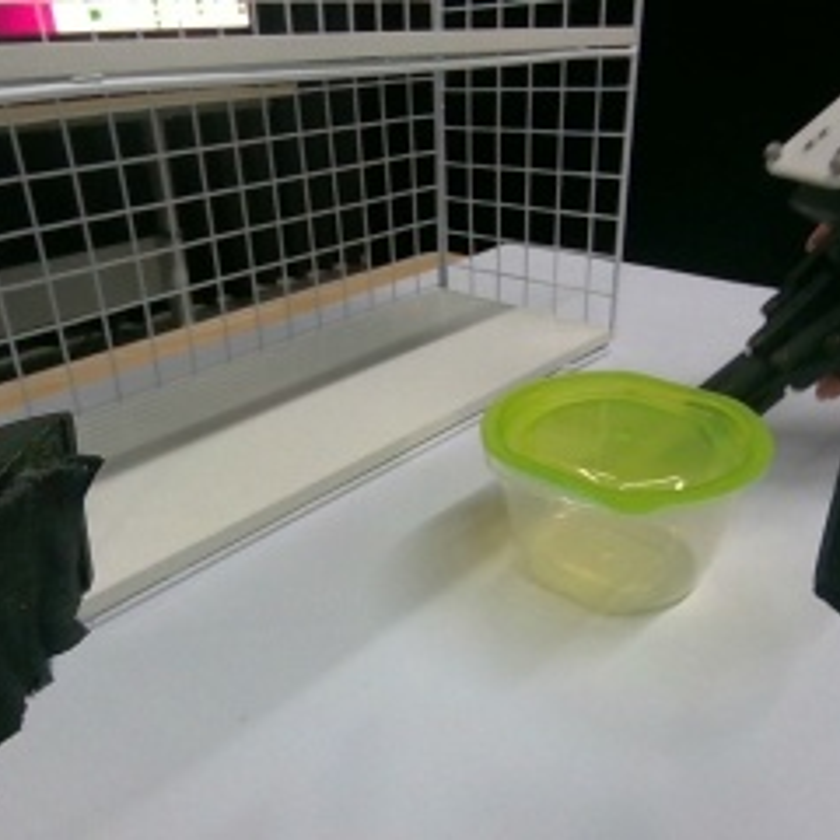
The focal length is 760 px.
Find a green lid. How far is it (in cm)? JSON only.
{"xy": [645, 446], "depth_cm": 30.9}
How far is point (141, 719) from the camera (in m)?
0.251
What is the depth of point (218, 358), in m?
0.497
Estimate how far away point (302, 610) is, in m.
0.297
